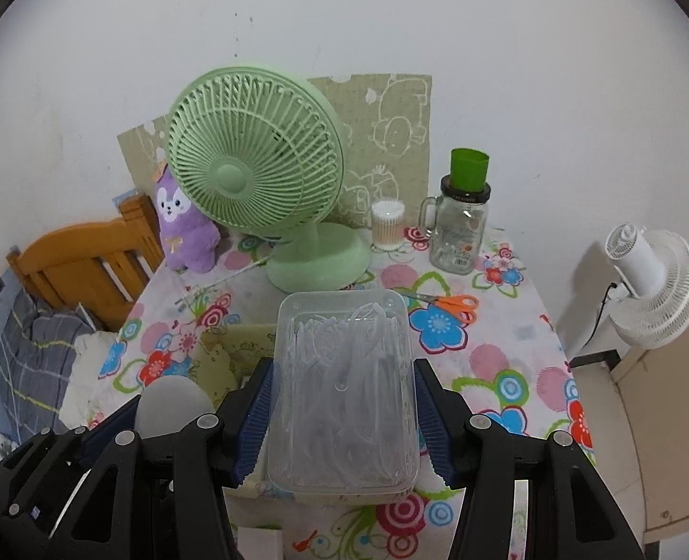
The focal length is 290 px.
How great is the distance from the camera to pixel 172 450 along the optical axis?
6.3 centimetres

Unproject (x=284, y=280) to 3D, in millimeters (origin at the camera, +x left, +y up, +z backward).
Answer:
(93, 0, -451)

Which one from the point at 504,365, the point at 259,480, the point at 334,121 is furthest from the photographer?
the point at 504,365

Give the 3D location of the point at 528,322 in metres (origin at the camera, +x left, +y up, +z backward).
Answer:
(-0.262, -0.059, -0.355)

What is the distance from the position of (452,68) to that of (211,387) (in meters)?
0.542

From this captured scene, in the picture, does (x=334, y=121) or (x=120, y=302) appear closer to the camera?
(x=334, y=121)

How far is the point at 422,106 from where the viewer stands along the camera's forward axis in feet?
1.311

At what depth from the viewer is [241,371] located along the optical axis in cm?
31.3

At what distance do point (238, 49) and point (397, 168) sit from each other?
342 mm

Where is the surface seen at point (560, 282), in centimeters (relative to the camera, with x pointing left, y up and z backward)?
(-57.9, -0.1, -63.0)

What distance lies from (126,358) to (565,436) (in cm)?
52.9

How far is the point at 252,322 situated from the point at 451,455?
377mm

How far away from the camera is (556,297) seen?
0.669 m

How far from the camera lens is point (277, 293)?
445 mm

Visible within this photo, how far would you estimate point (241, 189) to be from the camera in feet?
0.911

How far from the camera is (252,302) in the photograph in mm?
437

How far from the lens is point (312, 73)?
37.1cm

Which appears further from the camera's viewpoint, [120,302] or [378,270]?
[120,302]

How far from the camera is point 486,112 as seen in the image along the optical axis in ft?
1.277

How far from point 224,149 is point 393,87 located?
0.962ft

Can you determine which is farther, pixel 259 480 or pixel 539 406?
pixel 539 406

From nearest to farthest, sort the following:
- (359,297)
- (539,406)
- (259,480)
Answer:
1. (359,297)
2. (259,480)
3. (539,406)

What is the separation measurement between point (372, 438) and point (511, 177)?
0.539 m
